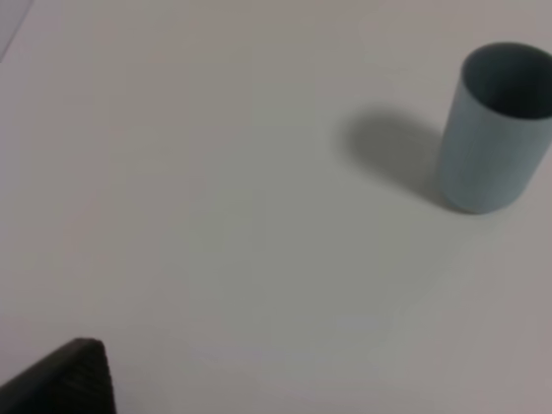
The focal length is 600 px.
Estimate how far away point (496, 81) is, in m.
0.358
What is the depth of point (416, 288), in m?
0.348
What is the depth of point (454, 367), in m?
0.317
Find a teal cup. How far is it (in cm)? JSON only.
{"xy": [505, 125], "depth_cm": 32.0}
